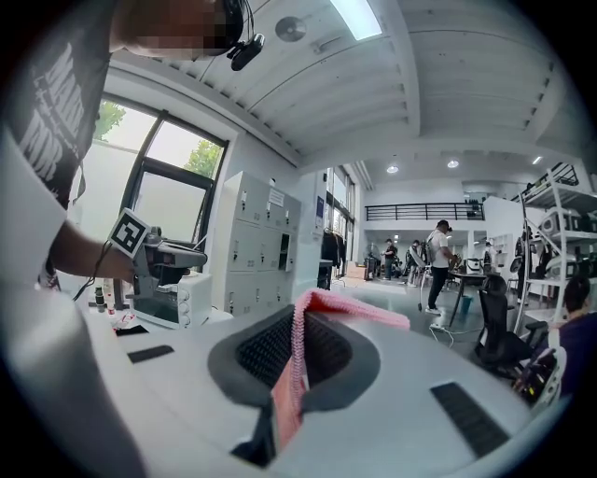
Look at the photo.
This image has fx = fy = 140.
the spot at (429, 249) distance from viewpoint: 182 centimeters
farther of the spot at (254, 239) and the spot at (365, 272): The spot at (365, 272)
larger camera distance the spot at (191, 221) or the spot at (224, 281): The spot at (191, 221)
